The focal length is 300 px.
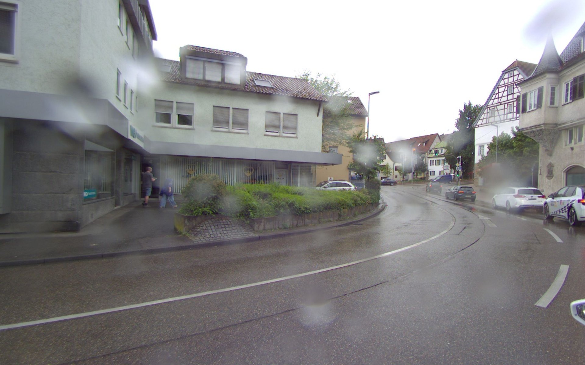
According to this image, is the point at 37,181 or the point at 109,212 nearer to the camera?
the point at 37,181

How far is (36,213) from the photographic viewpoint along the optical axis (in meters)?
8.14

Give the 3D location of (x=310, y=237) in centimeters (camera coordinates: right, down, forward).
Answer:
(61, 200, 1177)

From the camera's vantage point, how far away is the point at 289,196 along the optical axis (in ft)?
38.2

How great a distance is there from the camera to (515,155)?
3243cm

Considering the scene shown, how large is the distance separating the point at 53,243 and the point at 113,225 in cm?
214

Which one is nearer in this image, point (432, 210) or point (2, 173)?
point (2, 173)

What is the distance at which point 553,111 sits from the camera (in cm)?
2144

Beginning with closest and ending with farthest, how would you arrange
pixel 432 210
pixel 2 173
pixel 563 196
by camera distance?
pixel 2 173
pixel 563 196
pixel 432 210

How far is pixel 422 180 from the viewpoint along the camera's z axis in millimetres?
68346

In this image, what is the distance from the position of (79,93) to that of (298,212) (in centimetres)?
772

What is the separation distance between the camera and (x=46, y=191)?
323 inches

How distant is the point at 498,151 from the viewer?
40.6m

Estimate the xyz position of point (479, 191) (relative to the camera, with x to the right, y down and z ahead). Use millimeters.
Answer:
(22887, 837, 37085)

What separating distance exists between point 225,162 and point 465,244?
1428 cm

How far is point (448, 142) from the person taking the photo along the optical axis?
244 feet

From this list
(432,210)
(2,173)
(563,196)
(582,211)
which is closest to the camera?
(2,173)

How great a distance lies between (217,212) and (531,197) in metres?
17.9

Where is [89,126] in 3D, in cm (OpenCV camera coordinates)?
(-591, -161, 864)

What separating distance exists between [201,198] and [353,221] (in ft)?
27.0

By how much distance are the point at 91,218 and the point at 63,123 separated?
10.2 ft

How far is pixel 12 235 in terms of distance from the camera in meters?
7.69

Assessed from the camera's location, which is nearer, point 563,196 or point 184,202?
point 184,202
